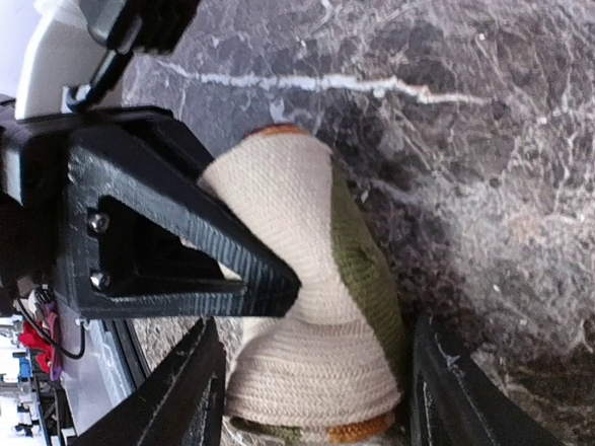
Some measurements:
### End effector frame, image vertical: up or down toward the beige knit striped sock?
up

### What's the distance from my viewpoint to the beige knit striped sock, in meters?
0.077

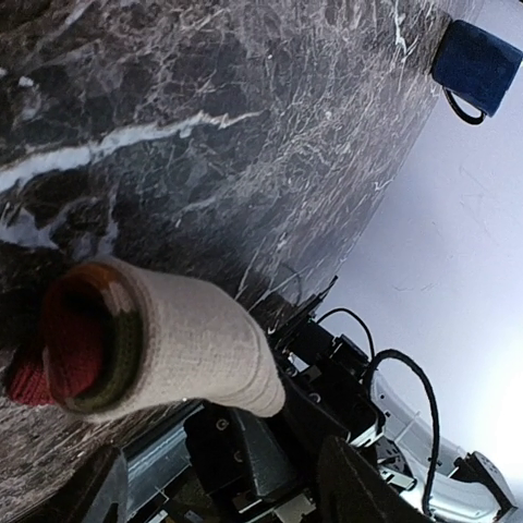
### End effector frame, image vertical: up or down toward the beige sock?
up

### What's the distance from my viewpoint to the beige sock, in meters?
0.087

